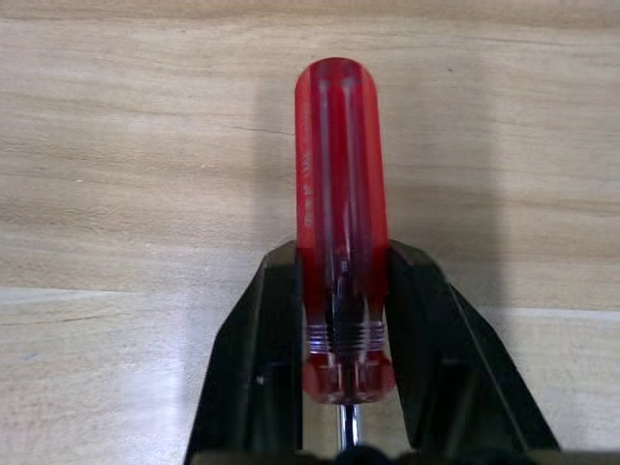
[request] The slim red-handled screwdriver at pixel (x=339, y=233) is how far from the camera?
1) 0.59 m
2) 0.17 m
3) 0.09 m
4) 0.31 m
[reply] 3
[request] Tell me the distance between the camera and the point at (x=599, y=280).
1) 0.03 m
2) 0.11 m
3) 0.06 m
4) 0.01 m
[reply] 2
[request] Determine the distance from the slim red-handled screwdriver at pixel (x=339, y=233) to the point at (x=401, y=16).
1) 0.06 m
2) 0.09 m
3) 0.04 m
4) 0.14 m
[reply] 2
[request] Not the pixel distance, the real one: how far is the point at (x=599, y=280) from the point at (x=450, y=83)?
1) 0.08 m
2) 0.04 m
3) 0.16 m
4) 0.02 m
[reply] 1
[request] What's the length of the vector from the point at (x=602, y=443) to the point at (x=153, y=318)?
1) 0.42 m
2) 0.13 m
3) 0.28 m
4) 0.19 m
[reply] 2
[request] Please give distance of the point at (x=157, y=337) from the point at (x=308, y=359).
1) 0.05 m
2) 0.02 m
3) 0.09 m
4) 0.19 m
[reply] 1
